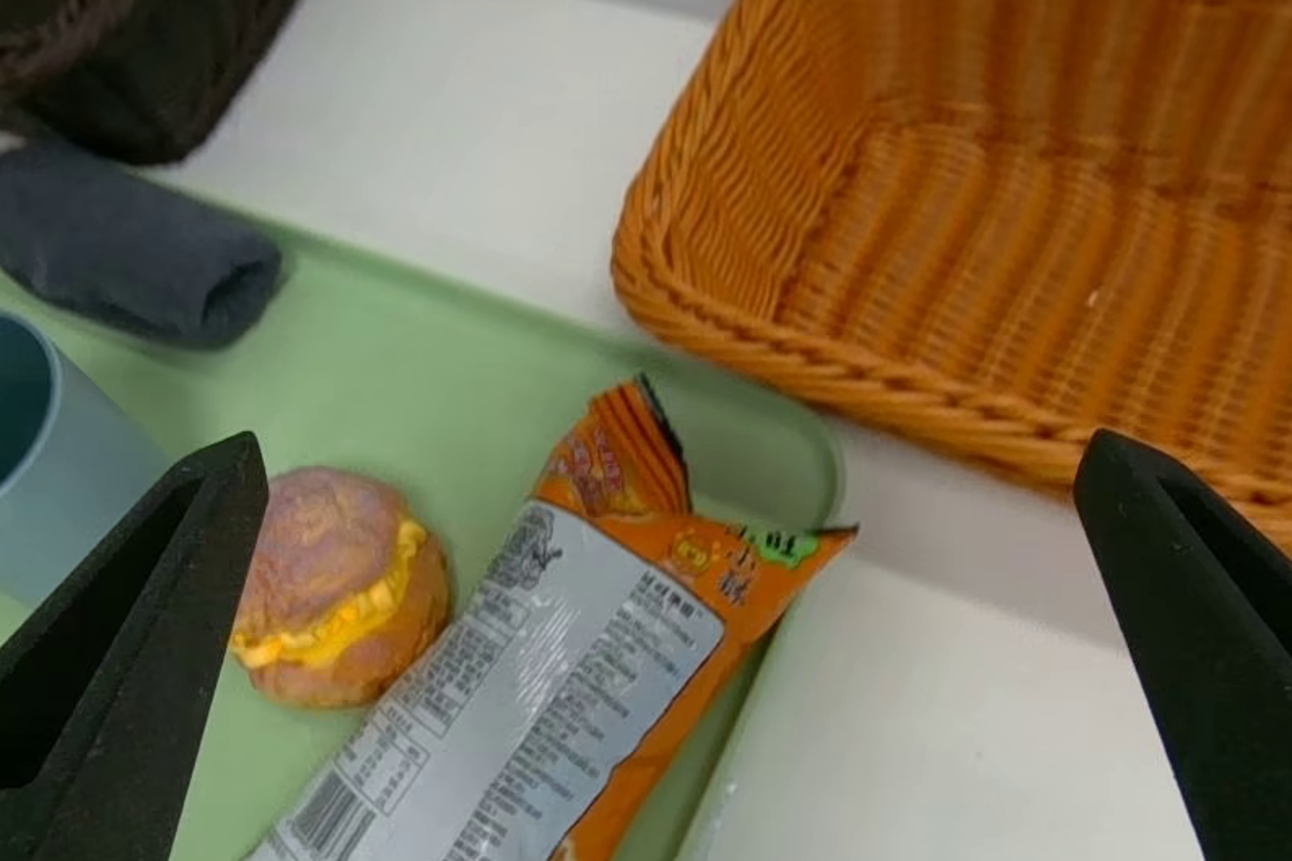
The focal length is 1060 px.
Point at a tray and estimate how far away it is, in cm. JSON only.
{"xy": [405, 380], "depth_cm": 39.9}
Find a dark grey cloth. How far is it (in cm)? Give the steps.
Position in the image: (130, 254)
Opposite edges: (82, 315), (140, 178)
Size in pixels = √((140 − 82)² + (315 − 178)²) = 149 px
Real size ≈ 5.7 cm
Distance = focal length × real size ÷ size in pixels = 1060 × 5.7 ÷ 149 = 40.6 cm
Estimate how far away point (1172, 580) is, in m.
0.098
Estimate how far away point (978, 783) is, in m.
0.315
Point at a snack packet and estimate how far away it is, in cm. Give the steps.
Position in the image: (433, 856)
Opposite edges: (424, 658), (629, 820)
Size in pixels = √((629 − 424)² + (820 − 658)²) = 261 px
Real size ≈ 7.5 cm
Distance = focal length × real size ÷ size in pixels = 1060 × 7.5 ÷ 261 = 30.5 cm
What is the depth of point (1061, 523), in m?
0.345
